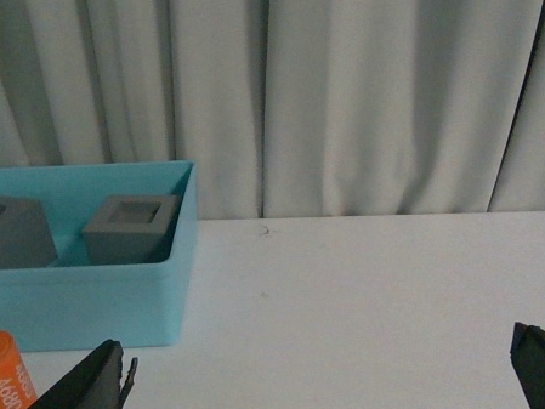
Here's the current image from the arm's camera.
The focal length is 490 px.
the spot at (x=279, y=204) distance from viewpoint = 69.0 cm.
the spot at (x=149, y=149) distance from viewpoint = 63.1 cm.
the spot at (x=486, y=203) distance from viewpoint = 69.4 cm.
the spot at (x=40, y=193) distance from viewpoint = 62.6 cm.
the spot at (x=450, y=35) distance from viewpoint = 57.3 cm.
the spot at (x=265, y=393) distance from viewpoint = 41.6 cm.
